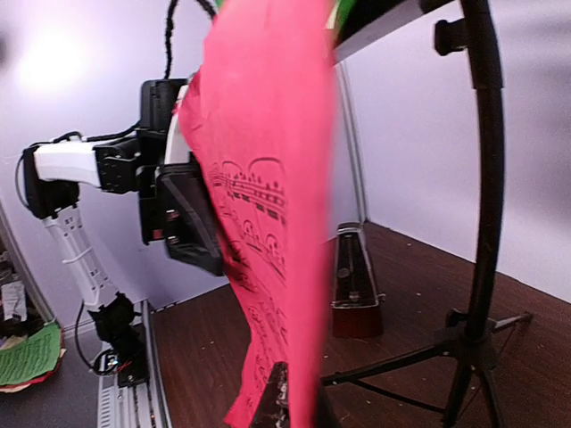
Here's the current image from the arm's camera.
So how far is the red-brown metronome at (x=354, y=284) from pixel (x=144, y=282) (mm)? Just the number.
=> 571
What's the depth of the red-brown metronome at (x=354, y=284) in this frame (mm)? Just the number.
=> 494
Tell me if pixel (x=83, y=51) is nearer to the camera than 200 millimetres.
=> no
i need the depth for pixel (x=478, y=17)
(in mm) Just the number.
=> 132
